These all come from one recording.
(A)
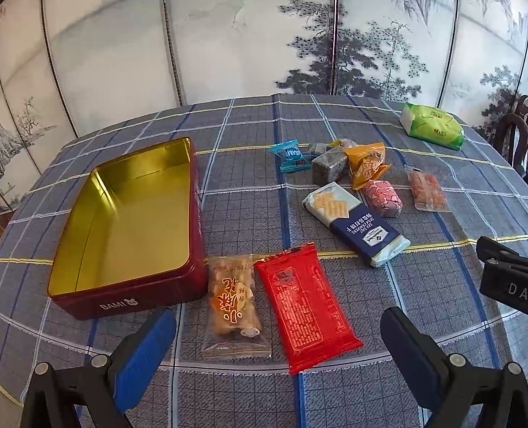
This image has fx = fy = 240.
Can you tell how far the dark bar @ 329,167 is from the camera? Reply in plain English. It's about 28.9cm away.
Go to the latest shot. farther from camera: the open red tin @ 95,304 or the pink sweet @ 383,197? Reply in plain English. My answer is the pink sweet.
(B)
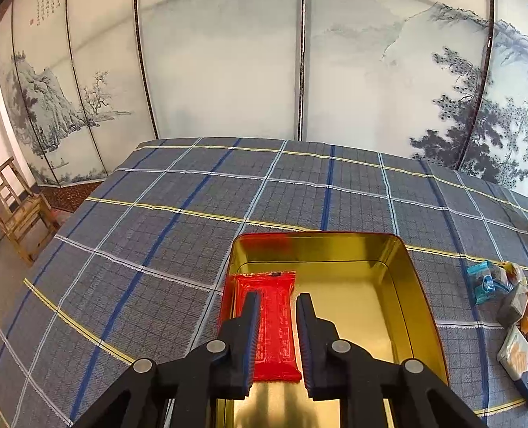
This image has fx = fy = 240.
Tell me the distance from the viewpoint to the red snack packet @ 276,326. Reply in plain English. Somewhere near 20.3cm.
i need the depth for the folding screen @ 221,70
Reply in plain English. Approximately 59.0cm.
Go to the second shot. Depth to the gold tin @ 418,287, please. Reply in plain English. 18.3cm.
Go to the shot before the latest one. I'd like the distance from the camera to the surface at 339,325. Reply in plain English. It's roughly 17.5cm from the lens.
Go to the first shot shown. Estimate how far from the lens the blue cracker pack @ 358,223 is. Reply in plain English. Looks like 24.6cm.
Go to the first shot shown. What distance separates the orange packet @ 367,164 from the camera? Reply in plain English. Roughly 29.9cm from the viewpoint.
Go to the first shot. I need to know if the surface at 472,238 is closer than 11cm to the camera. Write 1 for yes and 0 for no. 0
